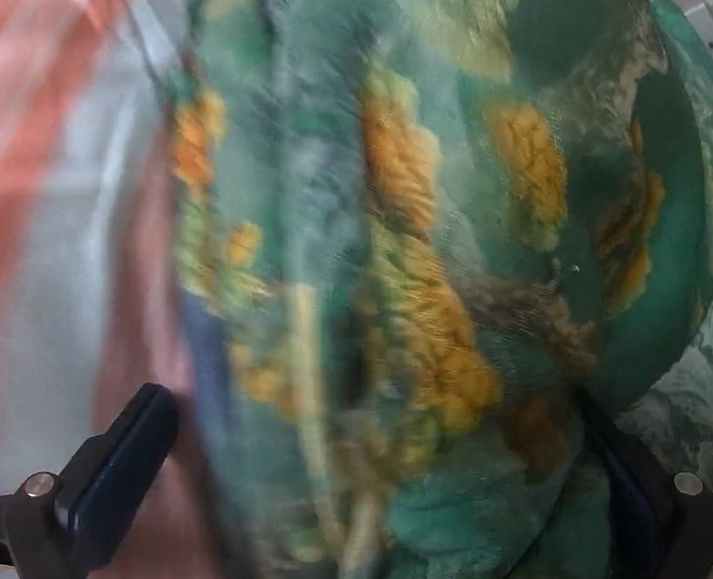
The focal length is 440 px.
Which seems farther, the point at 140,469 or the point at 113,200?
the point at 113,200

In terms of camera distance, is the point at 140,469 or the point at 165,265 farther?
the point at 165,265

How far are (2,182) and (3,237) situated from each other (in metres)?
0.017

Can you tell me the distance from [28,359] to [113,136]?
0.072 meters

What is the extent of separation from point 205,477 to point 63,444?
4.1 cm

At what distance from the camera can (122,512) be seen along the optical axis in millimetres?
77

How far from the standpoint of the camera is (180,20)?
13.7 centimetres

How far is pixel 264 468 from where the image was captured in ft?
0.322

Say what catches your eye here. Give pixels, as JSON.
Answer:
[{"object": "large green garment", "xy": [435, 220]}]

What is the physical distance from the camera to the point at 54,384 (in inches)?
3.84

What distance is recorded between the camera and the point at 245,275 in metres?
0.102

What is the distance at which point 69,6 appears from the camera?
0.112m

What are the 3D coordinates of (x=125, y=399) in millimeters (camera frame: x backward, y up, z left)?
(-106, -30, 62)

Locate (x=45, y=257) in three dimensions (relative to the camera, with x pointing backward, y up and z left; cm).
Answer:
(-10.2, 0.8, 8.7)

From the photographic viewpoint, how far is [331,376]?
0.094 m

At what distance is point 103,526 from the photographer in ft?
0.226

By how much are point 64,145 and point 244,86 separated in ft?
0.198
